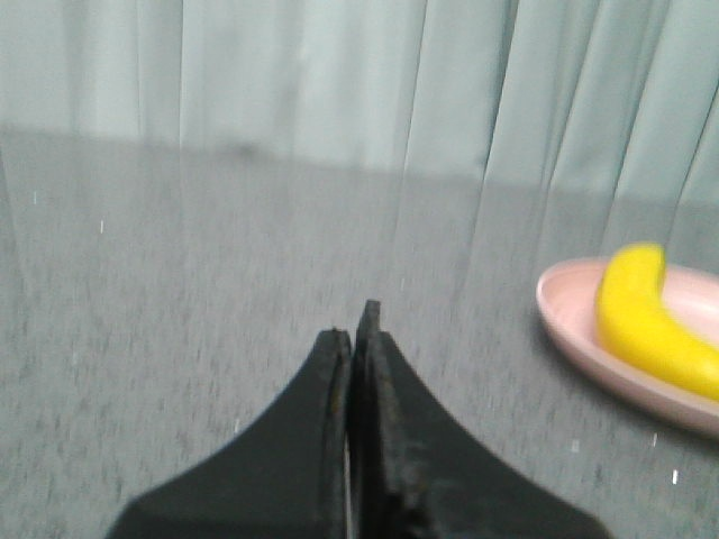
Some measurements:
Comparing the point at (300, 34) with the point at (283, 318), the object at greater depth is the point at (300, 34).
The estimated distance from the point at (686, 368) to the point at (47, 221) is 464 mm.
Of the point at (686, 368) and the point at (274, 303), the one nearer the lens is the point at (686, 368).
